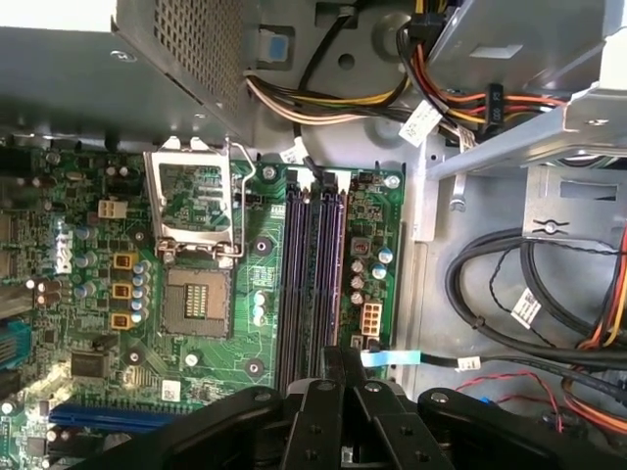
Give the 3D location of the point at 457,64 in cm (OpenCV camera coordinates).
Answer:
(6.7, -8.2, 18.0)

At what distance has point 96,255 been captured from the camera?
0.237 meters

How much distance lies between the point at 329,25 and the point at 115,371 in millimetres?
251

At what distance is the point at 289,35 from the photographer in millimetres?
233

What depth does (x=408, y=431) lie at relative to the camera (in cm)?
8.6

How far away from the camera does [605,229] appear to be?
0.180 metres

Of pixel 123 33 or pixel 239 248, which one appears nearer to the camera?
pixel 123 33

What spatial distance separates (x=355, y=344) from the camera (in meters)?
0.225

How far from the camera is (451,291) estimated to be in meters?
0.236

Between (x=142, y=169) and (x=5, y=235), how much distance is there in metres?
0.096

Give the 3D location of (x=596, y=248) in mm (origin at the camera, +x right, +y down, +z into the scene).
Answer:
(132, 4, 179)

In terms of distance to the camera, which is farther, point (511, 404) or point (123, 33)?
point (511, 404)

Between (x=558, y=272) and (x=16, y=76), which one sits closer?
(x=16, y=76)

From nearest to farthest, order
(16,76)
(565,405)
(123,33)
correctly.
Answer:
(123,33)
(16,76)
(565,405)

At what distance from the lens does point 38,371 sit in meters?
0.243

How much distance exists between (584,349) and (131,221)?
0.268 m

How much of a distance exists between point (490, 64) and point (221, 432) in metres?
0.184

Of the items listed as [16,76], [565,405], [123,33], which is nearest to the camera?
[123,33]

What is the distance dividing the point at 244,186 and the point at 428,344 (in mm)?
152

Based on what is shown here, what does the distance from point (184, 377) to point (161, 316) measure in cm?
4.1

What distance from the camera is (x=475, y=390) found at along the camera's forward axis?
0.247 meters

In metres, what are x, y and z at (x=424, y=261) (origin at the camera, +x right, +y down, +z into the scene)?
(0.069, 0.014, 0.243)

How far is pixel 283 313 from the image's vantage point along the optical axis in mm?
228
